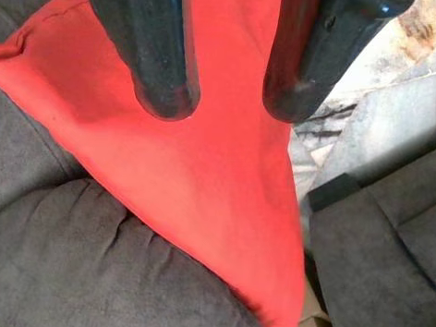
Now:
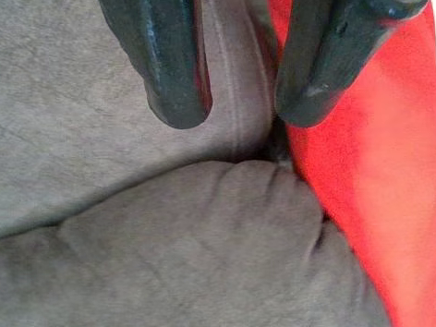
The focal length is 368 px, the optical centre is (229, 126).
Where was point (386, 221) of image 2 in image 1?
[164, 212]
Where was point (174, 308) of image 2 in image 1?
[5, 321]
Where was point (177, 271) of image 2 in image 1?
[3, 293]
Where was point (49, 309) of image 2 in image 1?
out of view
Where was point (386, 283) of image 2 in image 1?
[194, 251]
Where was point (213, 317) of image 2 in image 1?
[33, 320]
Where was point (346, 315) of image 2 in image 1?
[143, 290]
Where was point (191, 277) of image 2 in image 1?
[13, 295]
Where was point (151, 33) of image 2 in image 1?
on the gripper
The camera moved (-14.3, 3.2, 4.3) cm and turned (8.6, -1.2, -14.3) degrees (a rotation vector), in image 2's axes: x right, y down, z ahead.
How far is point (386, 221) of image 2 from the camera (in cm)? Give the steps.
In image 1: (164, 212)
Lens distortion: small
Without the rotation = (164, 212) rotated by (-8.6, 1.2, 14.3) degrees = (142, 253)
Disparity in x = 142 - 386 = -244 px
Pixels from centre = 142 - 229 = -87 px
Depth = (focal length × move right - pixels from centre × move ahead) / disparity = (368 × (-14.3) - (-87) × 4.3) / (-244) = (-5262.4 - (-374.1)) / (-244) = -4888.3 / (-244) = 20.0 cm
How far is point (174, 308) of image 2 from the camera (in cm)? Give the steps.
In image 1: (5, 321)
Lens distortion: small
Without the rotation = (5, 321) rotated by (-8.6, 1.2, 14.3) degrees = (-54, 326)
Disparity in x = -54 - 174 = -228 px
Pixels from centre = -54 - 229 = -283 px
Depth = (focal length × move right - pixels from centre × move ahead) / disparity = (368 × (-14.3) - (-283) × 4.3) / (-228) = (-5262.4 - (-1216.9)) / (-228) = -4045.5 / (-228) = 17.7 cm
